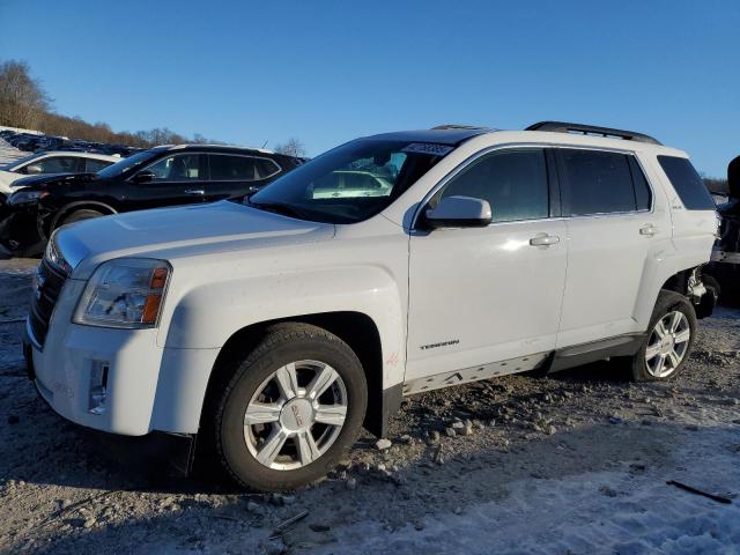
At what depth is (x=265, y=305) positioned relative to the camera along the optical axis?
2.79 m

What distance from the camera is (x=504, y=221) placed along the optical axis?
146 inches

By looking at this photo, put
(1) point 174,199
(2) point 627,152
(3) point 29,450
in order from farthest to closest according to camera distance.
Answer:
(1) point 174,199, (2) point 627,152, (3) point 29,450

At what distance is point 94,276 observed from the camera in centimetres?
273

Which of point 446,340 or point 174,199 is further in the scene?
point 174,199

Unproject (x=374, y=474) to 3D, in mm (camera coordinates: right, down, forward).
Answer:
(22, 1055, 3266)

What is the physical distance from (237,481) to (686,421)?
10.2ft

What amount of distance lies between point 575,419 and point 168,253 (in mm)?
2943

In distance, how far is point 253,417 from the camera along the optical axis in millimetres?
2873

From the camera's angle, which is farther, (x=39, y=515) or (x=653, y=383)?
(x=653, y=383)

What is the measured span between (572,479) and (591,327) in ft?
4.17

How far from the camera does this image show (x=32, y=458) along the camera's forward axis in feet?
10.6

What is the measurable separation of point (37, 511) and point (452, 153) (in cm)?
281

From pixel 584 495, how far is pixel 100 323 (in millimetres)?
2511

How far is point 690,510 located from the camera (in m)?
3.01

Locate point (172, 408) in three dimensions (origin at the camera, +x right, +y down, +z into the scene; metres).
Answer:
(-0.87, 0.58, 2.68)

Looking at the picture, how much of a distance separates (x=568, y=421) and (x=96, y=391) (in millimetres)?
2979

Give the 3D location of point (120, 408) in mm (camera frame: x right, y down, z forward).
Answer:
(-1069, 563, 2619)

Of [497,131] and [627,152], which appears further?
[627,152]

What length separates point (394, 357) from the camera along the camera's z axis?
3.24 m

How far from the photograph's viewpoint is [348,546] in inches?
103

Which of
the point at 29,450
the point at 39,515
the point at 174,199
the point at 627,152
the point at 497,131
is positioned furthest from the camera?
the point at 174,199

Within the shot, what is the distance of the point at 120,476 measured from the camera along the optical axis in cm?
311
